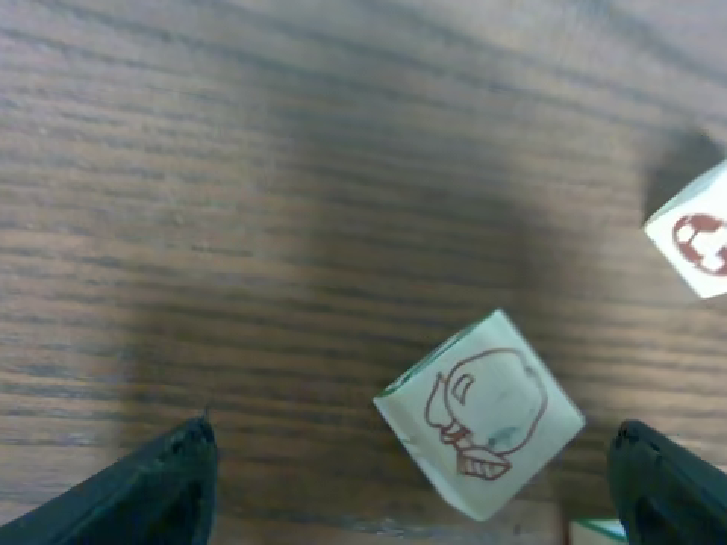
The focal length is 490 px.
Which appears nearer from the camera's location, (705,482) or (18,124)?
(705,482)

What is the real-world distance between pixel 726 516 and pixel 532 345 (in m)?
0.075

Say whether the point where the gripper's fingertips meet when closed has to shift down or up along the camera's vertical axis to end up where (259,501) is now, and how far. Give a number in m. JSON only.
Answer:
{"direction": "down", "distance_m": 0.019}

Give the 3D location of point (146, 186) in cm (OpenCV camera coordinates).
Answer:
(-5.6, -2.2, 13.3)

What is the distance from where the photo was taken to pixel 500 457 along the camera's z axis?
94 mm

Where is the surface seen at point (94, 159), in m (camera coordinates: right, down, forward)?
(-0.069, -0.029, 0.134)

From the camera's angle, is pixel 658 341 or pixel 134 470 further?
pixel 658 341

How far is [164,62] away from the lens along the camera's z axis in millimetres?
143

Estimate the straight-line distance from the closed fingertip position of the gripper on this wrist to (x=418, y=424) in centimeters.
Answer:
0.5

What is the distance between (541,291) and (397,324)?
0.043 metres

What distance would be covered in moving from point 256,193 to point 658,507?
0.114m

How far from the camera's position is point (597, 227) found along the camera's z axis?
0.473ft

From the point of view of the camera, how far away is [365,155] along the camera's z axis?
0.467ft

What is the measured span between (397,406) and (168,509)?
42mm

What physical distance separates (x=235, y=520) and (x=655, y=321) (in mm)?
125

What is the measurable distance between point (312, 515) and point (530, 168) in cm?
11.3

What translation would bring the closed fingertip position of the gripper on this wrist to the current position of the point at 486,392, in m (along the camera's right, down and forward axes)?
(0.016, -0.010, 0.002)

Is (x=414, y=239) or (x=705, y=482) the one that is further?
(x=414, y=239)

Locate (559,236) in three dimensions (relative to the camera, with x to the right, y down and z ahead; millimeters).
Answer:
(59, -11, 142)

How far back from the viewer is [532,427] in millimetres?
96

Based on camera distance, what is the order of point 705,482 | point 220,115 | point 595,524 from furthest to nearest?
point 220,115 > point 595,524 > point 705,482

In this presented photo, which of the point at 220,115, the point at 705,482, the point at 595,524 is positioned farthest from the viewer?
the point at 220,115

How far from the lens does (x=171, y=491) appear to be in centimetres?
8.3

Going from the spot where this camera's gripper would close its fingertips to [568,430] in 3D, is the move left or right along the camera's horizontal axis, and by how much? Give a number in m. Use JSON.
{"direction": "right", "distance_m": 0.033}

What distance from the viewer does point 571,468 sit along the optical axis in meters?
0.124

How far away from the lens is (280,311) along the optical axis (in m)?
0.128

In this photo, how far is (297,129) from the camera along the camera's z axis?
5.60 inches
